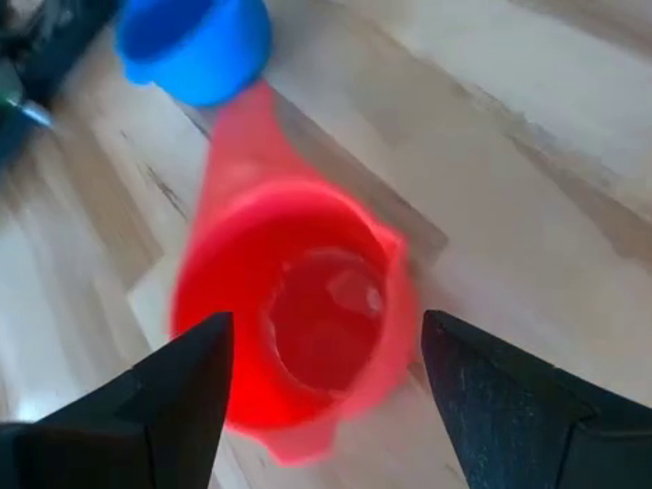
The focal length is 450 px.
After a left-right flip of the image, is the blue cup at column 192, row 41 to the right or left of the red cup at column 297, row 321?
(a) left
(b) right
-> b
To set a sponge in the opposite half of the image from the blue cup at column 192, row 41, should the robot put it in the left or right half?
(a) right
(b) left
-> a
